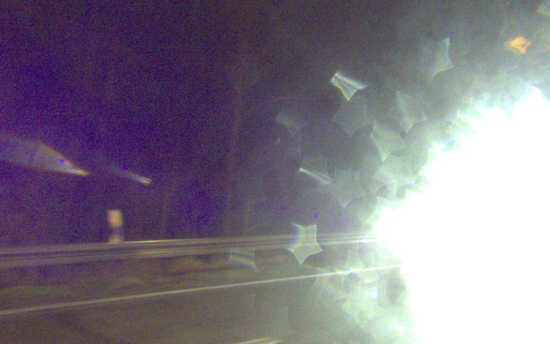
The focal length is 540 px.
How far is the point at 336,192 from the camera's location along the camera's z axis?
20020 mm

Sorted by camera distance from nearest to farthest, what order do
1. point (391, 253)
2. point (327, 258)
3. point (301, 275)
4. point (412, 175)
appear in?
point (301, 275), point (327, 258), point (391, 253), point (412, 175)

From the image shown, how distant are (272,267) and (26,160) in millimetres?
9108

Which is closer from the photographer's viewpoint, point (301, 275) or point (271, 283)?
point (271, 283)

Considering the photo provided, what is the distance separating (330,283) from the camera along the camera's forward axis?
32.5 ft

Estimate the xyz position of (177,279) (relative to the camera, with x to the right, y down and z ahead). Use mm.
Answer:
(-1736, 1866, 9580)

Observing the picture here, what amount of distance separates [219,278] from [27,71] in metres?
10.1

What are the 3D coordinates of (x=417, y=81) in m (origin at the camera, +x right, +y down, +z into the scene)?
(5.99, -3.65, 23.41)

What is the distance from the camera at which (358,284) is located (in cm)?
992

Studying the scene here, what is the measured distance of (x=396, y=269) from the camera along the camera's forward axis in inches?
505

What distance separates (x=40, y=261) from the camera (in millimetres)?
7838

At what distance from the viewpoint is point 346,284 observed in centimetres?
990

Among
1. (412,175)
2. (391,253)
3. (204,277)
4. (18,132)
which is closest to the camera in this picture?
(204,277)

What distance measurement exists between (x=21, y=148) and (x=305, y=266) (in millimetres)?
9919

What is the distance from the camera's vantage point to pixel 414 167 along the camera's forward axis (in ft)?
83.3

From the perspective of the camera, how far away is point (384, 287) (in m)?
9.42

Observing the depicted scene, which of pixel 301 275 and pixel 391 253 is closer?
pixel 301 275

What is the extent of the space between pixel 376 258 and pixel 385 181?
14807 mm

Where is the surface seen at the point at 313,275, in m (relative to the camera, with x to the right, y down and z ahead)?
(0.79, 2.06, 11.15)

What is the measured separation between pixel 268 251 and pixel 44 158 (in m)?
7.96

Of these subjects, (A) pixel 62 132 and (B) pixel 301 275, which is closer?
(B) pixel 301 275

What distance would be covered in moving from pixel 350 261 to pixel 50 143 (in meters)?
10.3

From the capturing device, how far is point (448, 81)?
24.4 meters
